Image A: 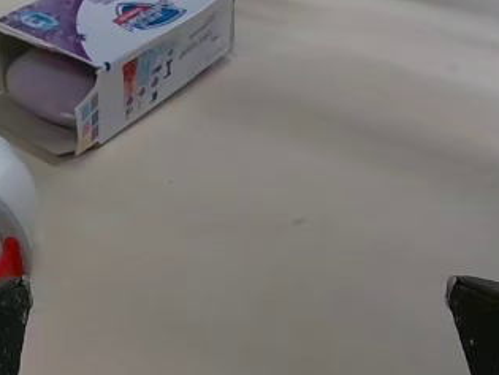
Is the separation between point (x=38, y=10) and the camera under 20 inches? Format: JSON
{"estimate": true}
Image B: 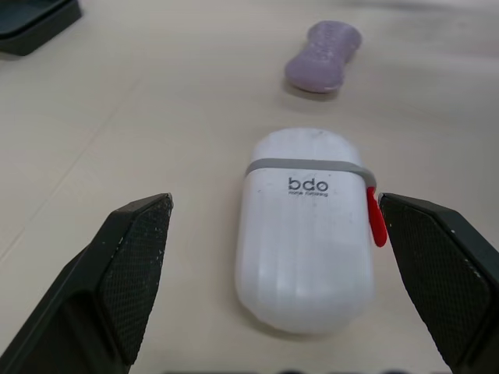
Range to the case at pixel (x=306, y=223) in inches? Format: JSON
{"estimate_in": 5}
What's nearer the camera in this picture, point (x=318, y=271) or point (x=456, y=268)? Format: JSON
{"estimate": "point (x=456, y=268)"}
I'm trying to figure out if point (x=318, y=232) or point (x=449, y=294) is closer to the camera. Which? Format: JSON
{"estimate": "point (x=449, y=294)"}
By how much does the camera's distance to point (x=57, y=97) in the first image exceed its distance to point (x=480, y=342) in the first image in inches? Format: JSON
{"estimate_in": 5}
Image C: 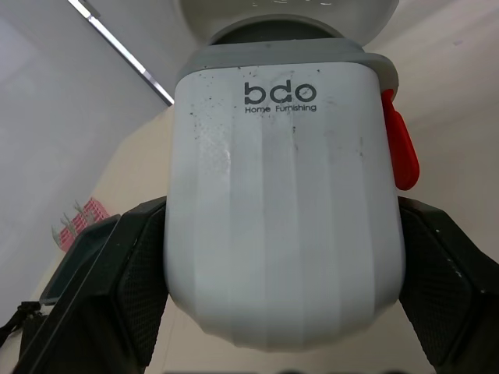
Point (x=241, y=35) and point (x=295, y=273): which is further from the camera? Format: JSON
{"estimate": "point (x=241, y=35)"}
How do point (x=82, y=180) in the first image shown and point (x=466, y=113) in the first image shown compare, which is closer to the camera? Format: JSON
{"estimate": "point (x=82, y=180) in the first image shown"}
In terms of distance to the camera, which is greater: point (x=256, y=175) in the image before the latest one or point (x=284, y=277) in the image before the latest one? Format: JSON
{"estimate": "point (x=256, y=175) in the image before the latest one"}
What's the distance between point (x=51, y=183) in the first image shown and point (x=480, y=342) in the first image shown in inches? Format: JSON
{"estimate_in": 7}
